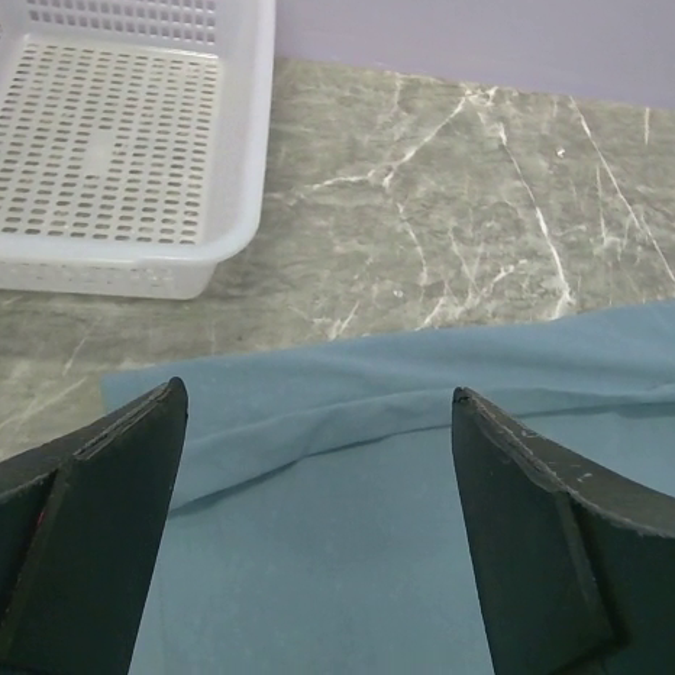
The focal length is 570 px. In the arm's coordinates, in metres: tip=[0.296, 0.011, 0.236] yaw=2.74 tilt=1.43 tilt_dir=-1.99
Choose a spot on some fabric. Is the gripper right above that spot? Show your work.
Fabric: at (315, 552)
Where the gripper would land: (271, 552)
Error right in the picture ≈ 0.026 m
Error up in the picture ≈ 0.001 m
Picture right, in the arm's axes = (cos(yaw), sin(yaw)) = (cos(2.74), sin(2.74)) = (-0.920, 0.391)
Picture up, in the arm's axes = (-sin(yaw), cos(yaw)) = (-0.391, -0.920)
Move = error right * picture right + error up * picture up = 0.026 * (-0.920, 0.391) + 0.001 * (-0.391, -0.920) = (-0.024, 0.009) m
Target = tip + move = (0.296, 0.011) + (-0.024, 0.009) = (0.272, 0.020) m
Length of the move = sqrt((-0.024)^2 + 0.009^2) = 0.026 m
Lined up (within 0.02 m)? 0.026 >= 0.02, so no
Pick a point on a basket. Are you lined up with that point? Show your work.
Basket: at (73, 125)
Where the gripper would land: (271, 552)
Error right in the picture ≈ -0.192 m
Error up in the picture ≈ 0.324 m
Picture right, in the arm's axes = (cos(yaw), sin(yaw)) = (cos(2.74), sin(2.74)) = (-0.920, 0.391)
Picture up, in the arm's axes = (-sin(yaw), cos(yaw)) = (-0.391, -0.920)
Move = error right * picture right + error up * picture up = -0.192 * (-0.920, 0.391) + 0.324 * (-0.391, -0.920) = (0.050, -0.373) m
Target = tip + move = (0.296, 0.011) + (0.050, -0.373) = (0.346, -0.362) m
Length of the move = sqrt(0.050^2 + (-0.373)^2) = 0.376 m
Lined up (within 0.02 m)? 0.376 >= 0.02, so no
